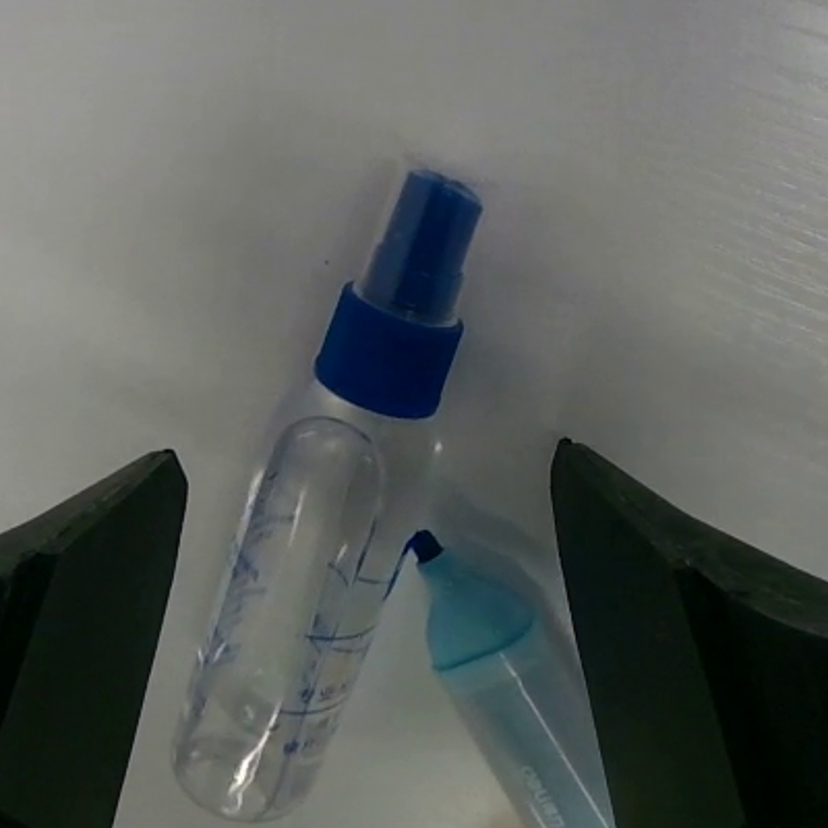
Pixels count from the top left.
depth at the blue cap located at column 417, row 270 ... 13.8 centimeters.
the blue cap located at column 417, row 270 aperture needed ... 1.4 centimeters.
the blue cap located at column 417, row 270 measured length ... 2.5 centimeters.
